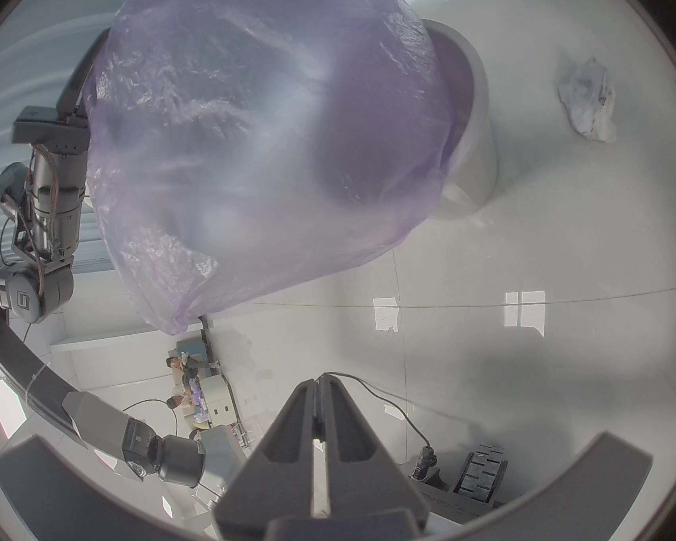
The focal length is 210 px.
The picture puts pixel (486, 208) at a depth of 29.8 cm.
The distance of pixel (486, 208) from pixel (428, 289) is about 18.2 cm.
Pixel (407, 392) appears at a camera distance of 43.0 cm.
Comparing pixel (429, 276) with pixel (374, 400), the nearer to the camera is pixel (429, 276).
The distance from the camera to pixel (374, 373) is 50.4 cm.
In camera coordinates, pixel (206, 366) has a depth of 246.8 cm.
The range from the camera to pixel (428, 289) is 39.0 cm.
A string stretched from pixel (374, 400) to pixel (374, 373) would measure 9.1 cm.
